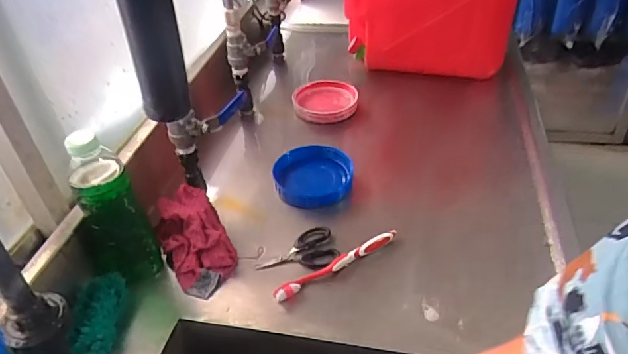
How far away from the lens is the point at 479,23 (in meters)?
0.927

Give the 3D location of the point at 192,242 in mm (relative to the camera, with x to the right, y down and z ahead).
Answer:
(-156, 84, 610)

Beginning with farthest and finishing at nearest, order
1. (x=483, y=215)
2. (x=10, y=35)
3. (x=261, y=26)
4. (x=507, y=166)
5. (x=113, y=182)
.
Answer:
(x=261, y=26) > (x=507, y=166) > (x=483, y=215) > (x=10, y=35) > (x=113, y=182)

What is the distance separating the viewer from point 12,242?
2.096ft

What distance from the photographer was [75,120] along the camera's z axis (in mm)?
674

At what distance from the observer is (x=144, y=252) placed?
23.40 inches

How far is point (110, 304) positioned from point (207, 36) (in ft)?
2.358

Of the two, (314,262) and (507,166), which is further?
(507,166)

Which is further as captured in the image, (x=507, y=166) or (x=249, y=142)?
(x=249, y=142)

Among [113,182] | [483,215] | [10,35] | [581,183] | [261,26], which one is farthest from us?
[581,183]

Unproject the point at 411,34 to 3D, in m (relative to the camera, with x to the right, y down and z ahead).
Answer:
(0.187, -0.274, 0.921)

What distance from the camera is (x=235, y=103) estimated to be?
0.668m

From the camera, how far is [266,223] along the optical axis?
68.0cm

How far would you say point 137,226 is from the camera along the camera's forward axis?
0.568m

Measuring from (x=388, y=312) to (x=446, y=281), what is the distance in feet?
0.306

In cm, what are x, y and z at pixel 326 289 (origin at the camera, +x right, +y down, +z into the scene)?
(1.5, 13.8, 58.6)

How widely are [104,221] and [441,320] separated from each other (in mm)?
406

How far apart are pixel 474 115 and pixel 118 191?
616 mm

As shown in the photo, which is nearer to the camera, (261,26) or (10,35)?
(10,35)

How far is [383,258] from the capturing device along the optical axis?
62.1 centimetres

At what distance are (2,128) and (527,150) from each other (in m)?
0.741

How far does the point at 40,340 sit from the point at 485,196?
585 mm

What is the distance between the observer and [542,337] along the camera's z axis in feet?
1.084
